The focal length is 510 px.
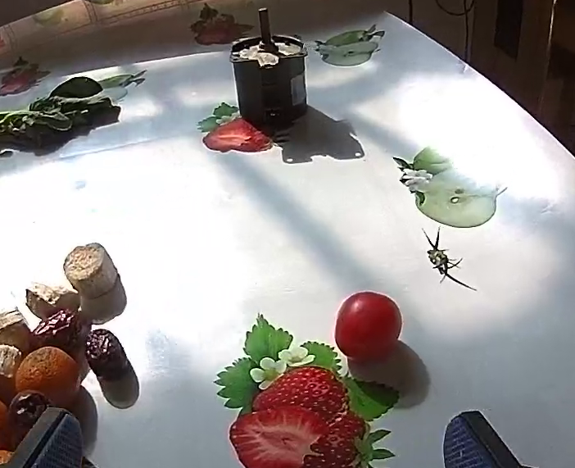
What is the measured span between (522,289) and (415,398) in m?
0.088

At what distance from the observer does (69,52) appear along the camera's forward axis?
58.0cm

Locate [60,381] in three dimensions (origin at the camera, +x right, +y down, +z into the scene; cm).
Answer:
(-10.1, 6.5, 20.1)

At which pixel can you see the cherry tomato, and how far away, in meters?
(368, 324), 0.211 meters

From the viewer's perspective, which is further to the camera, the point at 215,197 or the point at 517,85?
the point at 517,85

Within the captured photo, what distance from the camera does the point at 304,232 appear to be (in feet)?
0.965

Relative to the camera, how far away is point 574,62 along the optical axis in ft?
3.596

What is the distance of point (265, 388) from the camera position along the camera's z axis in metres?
0.215

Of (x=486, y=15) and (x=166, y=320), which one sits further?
(x=486, y=15)

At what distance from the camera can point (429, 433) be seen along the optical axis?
7.54 inches

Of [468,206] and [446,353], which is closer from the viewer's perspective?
[446,353]

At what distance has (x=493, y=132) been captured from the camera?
318 millimetres

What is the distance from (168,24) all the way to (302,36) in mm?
173

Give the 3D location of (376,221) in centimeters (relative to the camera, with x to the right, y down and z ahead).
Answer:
(5.3, -0.8, 29.8)

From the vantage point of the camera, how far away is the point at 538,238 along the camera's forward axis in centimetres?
25.5

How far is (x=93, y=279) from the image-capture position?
0.840 feet

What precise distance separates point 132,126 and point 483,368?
1.130 ft

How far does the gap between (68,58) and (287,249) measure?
0.471 meters
